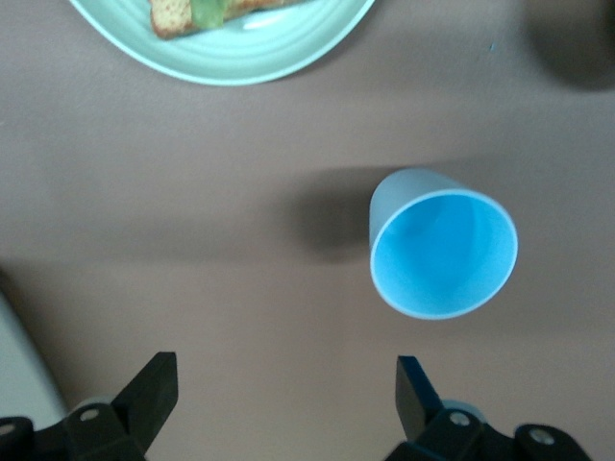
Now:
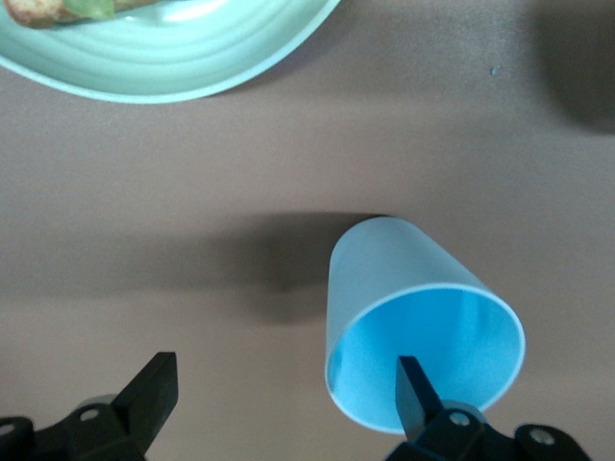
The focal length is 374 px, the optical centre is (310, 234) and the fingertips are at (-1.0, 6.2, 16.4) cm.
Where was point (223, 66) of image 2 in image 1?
[288, 56]
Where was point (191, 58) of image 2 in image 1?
[266, 52]
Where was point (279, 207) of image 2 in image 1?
[329, 164]
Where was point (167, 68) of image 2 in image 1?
[249, 61]
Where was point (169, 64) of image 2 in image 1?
[251, 58]
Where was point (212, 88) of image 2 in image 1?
[280, 73]
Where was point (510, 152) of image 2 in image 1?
[511, 111]
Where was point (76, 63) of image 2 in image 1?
[189, 62]
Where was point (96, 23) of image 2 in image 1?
[203, 33]
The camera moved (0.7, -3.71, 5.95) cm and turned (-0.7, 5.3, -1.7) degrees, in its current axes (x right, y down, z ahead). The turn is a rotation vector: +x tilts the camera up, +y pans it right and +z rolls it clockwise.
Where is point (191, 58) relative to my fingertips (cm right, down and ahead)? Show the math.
Match in image 1: (266, 52)
Lens distortion: small
Corrected for the turn = (266, 52) rotated by (0.7, -5.3, 1.7) degrees = (236, 42)
Shift in x = 236 − 191 = 45 px
Pixels from centre = 236 − 310 = -74 px
Depth = (focal length × move right − pixels from centre × move ahead) ÷ shift = (374 × 0.7 − (-74) × 5.95) ÷ 45 = (261.8 − (-440.3)) ÷ 45 = 702.1 ÷ 45 = 15.6 cm
Right of the camera = (x − centre x) × depth ÷ focal length = (191 − 310) × 15.6 ÷ 374 = -5.0 cm
Down from the camera = (y − centre y) × depth ÷ focal length = (58 − 234) × 15.6 ÷ 374 = -7.3 cm
Offset = (right, down, depth) − fingertips = (-5.0, -7.3, 15.6) − (-1.0, 6.2, 16.4) = (-4.0, -13.5, -0.8) cm
Between the fingers? no
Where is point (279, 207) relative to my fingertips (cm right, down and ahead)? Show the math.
Match in image 1: (329, 164)
Lens distortion: small
Corrected for the turn = (329, 164) rotated by (0.7, -5.3, 1.7) degrees = (297, 159)
Shift in y = 159 − 207 = -48 px
Pixels from centre = 159 − 234 = -75 px
Depth = (focal length × move down − pixels from centre × move ahead) ÷ shift = (374 × (-3.71) − (-75) × 5.95) ÷ (-48) = (-1387.54 − (-446.25)) ÷ (-48) = -941.29 ÷ (-48) = 19.6 cm
Right of the camera = (x − centre x) × depth ÷ focal length = (279 − 310) × 19.6 ÷ 374 = -1.6 cm
Down from the camera = (y − centre y) × depth ÷ focal length = (207 − 234) × 19.6 ÷ 374 = -1.4 cm
Offset = (right, down, depth) − fingertips = (-1.6, -1.4, 19.6) − (-1.0, 6.2, 16.4) = (-0.6, -7.6, 3.2) cm
Between the fingers? no
